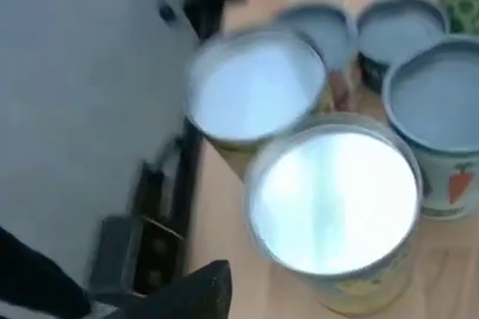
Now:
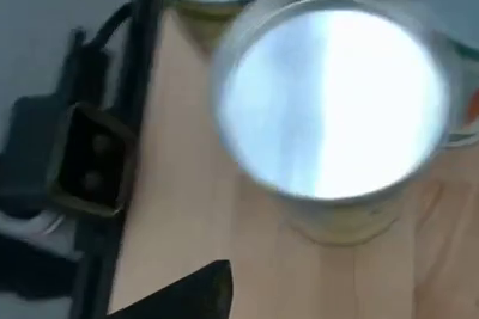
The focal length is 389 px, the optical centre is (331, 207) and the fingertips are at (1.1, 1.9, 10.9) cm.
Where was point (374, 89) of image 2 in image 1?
[366, 186]
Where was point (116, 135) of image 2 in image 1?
[171, 238]
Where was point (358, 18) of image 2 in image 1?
[350, 138]
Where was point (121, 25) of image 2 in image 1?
[173, 153]
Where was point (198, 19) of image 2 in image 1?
[234, 154]
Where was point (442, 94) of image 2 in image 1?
[416, 181]
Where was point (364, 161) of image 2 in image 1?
[365, 240]
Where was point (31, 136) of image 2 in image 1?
[112, 244]
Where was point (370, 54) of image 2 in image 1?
[361, 162]
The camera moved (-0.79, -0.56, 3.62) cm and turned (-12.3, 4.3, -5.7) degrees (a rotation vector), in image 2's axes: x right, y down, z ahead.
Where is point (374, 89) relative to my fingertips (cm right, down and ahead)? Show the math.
In image 1: (366, 186)
Lens distortion: small
With the camera's turn undone = (366, 186) rotated by (12.3, -4.3, 5.7) degrees = (344, 103)
Parallax in x = 344 − 374 = -30 px
Pixels from centre = 344 − 331 = 13 px
Depth = (focal length × move right − pixels from centre × move ahead) / parallax = (389 × (-0.79) − 13 × 3.62) / (-30) = (-307.31 − 47.06) / (-30) = -354.37 / (-30) = 11.8 cm
Right of the camera = (x − centre x) × depth / focal length = (374 − 331) × 11.8 / 389 = 1.3 cm
Down from the camera = (y − centre y) × depth / focal length = (89 − 207) × 11.8 / 389 = -3.6 cm
From the fingertips = (right, down, depth) − fingertips = (1.3, -3.6, 11.8) − (1.1, 1.9, 10.9) = (0.2, -5.5, 0.9) cm
Is that point where the fingertips would close? no
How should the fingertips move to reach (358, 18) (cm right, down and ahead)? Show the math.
In image 1: (350, 138)
Lens distortion: small
With the camera's turn undone = (350, 138) rotated by (12.3, -4.3, 5.7) degrees = (333, 48)
Parallax in y = 48 − 18 = 30 px
Pixels from centre = 48 − 207 = -159 px
Depth = (focal length × move down − pixels from centre × move ahead) / parallax = (389 × (-0.56) − (-159) × 3.62) / 30 = (-217.84 − (-575.58)) / 30 = 357.74 / 30 = 11.9 cm
Right of the camera = (x − centre x) × depth / focal length = (358 − 331) × 11.9 / 389 = 0.8 cm
Down from the camera = (y − centre y) × depth / focal length = (18 − 207) × 11.9 / 389 = -5.8 cm
From the fingertips = (right, down, depth) − fingertips = (0.8, -5.8, 11.9) − (1.1, 1.9, 10.9) = (-0.3, -7.7, 1.0) cm
Is that point where the fingertips would close? no
